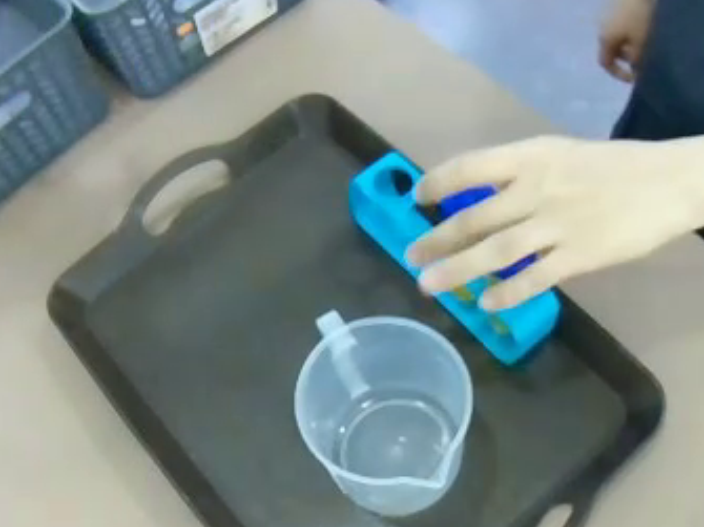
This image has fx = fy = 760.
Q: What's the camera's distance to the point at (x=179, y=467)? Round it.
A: Approximately 50 centimetres
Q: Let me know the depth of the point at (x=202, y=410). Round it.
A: Approximately 53 centimetres
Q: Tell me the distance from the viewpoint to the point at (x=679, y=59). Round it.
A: Approximately 60 centimetres
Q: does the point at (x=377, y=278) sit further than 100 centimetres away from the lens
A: No
